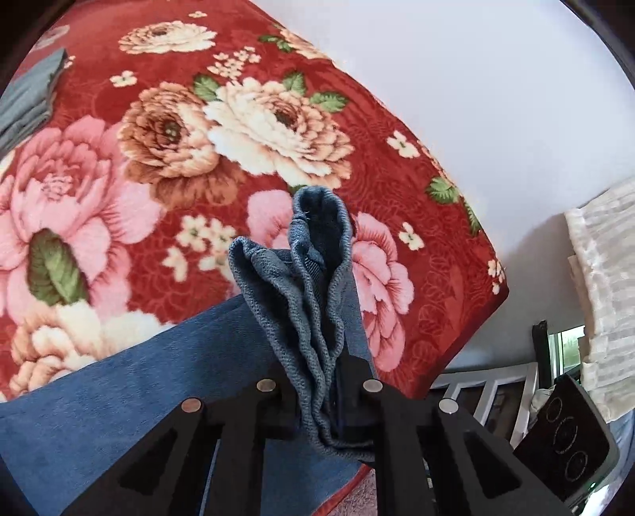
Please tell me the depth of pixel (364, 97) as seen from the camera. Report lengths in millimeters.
314 mm
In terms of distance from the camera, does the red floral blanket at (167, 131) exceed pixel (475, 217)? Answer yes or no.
no
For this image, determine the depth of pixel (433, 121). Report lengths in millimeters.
309 mm
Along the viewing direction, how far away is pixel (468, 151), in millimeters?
297 mm
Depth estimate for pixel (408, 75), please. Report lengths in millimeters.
285 mm
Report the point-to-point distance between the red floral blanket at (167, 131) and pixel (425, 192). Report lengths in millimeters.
332 mm
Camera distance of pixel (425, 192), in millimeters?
306 mm
